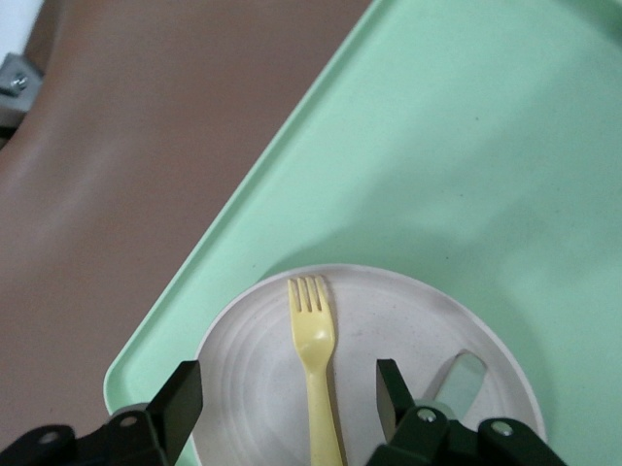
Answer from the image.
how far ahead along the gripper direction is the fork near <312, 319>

About 5.6 cm.

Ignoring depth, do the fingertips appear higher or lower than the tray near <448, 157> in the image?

In the image, the fingertips appear lower than the tray near <448, 157>.

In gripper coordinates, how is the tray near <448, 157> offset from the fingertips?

Go 8.3 cm right, 9.6 cm up and 4.5 cm forward.

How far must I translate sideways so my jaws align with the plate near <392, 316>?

Estimate: 5.6 cm right.

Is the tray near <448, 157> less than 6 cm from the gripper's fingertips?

no

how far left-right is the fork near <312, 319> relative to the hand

Approximately 1.1 cm right.

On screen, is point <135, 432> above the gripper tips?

No.

